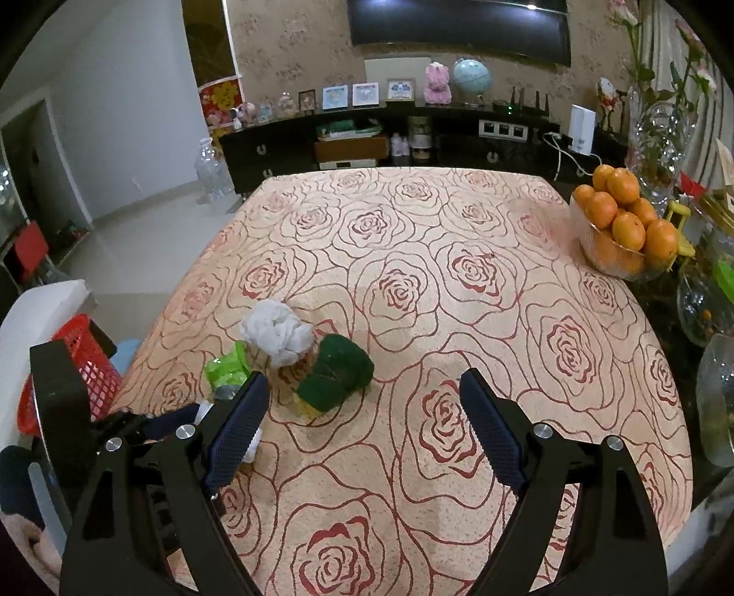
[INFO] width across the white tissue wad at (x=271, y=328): 41 mm
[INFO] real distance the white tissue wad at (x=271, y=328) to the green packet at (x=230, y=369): 57 mm
